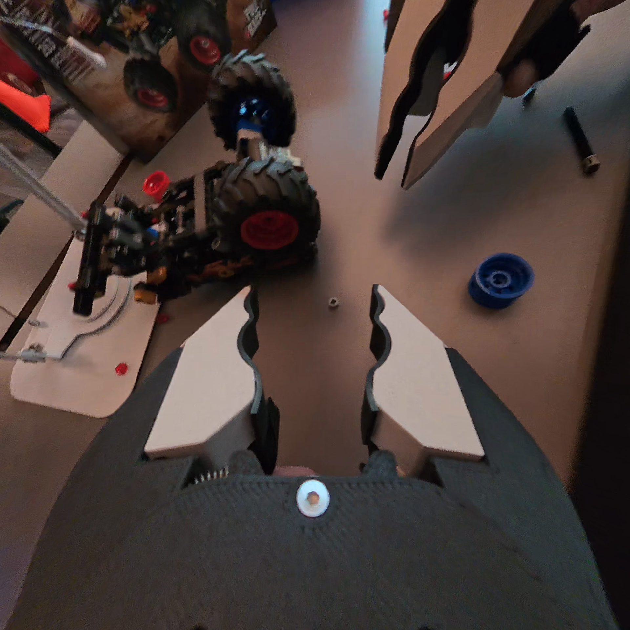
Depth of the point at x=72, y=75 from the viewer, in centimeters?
It's about 25.4 centimeters away.
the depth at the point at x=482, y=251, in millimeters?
It's roughly 189 millimeters from the lens.
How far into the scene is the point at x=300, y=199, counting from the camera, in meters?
Estimated at 0.144 meters.
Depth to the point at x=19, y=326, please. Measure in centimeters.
The camera is 31.0 centimeters from the point at x=19, y=326.
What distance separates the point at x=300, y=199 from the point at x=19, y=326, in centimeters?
The distance is about 38.4 centimeters.
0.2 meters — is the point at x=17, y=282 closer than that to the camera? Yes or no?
no
